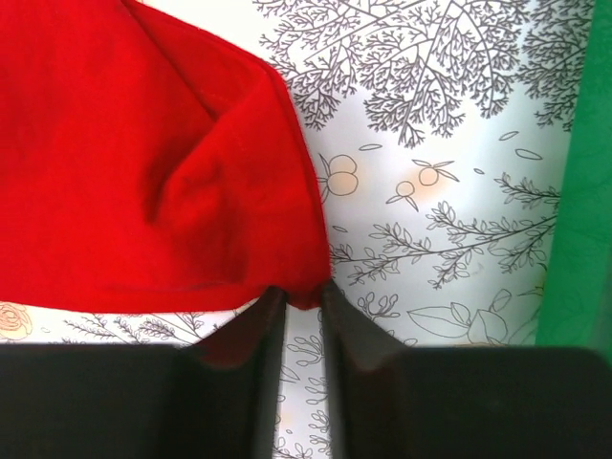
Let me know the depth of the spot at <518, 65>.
It's about 11.6 centimeters away.

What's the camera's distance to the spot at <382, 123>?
It's 12.7 centimeters away.

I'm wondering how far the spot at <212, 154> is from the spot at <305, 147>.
About 3.2 centimeters.

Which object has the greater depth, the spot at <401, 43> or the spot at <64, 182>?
The spot at <64, 182> is deeper.

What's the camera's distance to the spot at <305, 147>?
The spot at <305, 147> sits about 13.2 centimeters away.

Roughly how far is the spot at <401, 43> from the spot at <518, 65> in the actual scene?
Roughly 3.7 centimeters.

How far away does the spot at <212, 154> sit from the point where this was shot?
13.1 centimeters from the camera.

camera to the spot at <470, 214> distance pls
It's about 13.5 centimeters away.

